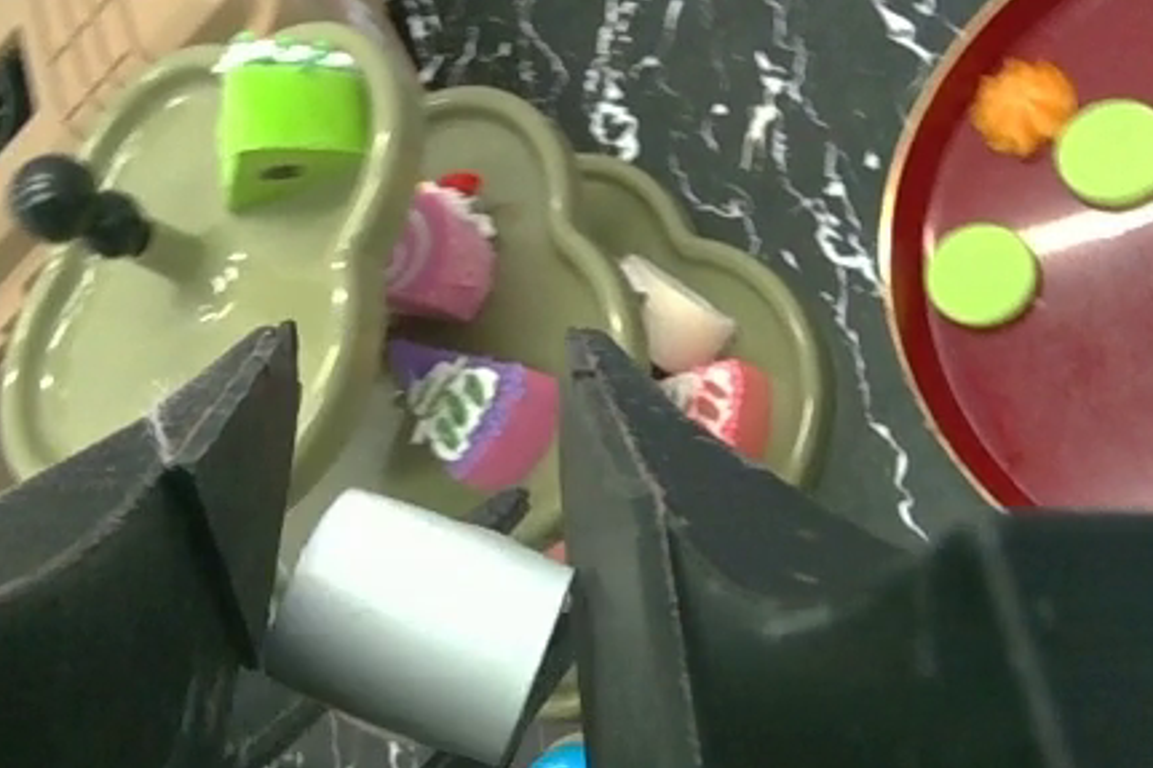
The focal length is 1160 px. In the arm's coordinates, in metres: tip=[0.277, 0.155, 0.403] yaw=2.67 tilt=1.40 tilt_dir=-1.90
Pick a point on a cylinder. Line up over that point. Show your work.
Cylinder: at (415, 622)
Spot straight below the gripper: (1111, 636)
Gap right in the image ≈ 0.014 m (measured parallel to the ground, though from here the point appears left of the landing spot)
Gap up in the image ≈ -0.036 m
Image right, in the arm's axes = (cos(yaw), sin(yaw)) = (cos(2.67), sin(2.67)) = (-0.891, 0.454)
Image up, in the arm's axes = (-sin(yaw), cos(yaw)) = (-0.454, -0.891)
Move = gap right * image right + gap up * image up = 0.014 * (-0.891, 0.454) + (-0.036) * (-0.454, -0.891) = (0.004, 0.038) m
Goal = tip + move = (0.277, 0.155) + (0.004, 0.038) = (0.281, 0.193) m
Distance to move = sqrt(0.004^2 + 0.038^2) = 0.038 m
Lined up to begin with (within 0.02 m)? 0.038 >= 0.02, so no
